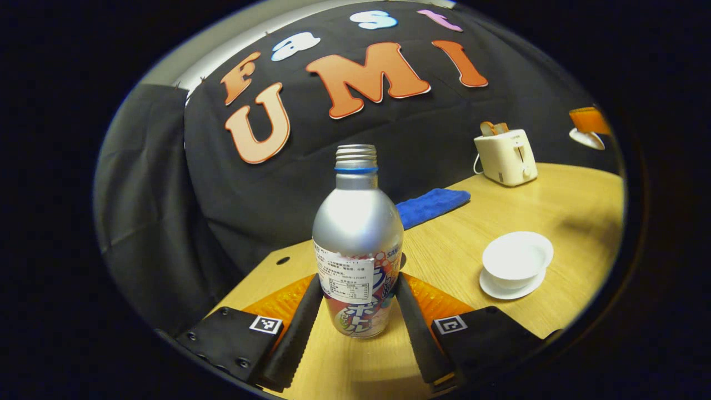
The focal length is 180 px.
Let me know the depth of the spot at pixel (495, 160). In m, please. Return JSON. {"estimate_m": 0.385}
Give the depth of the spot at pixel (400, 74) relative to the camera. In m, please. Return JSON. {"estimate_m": 0.430}
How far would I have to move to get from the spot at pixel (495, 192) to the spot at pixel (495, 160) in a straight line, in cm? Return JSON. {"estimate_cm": 10.8}
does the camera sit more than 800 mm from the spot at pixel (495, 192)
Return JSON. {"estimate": false}
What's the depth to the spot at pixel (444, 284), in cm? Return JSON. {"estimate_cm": 19.2}
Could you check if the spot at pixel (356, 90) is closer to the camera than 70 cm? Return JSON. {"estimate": true}
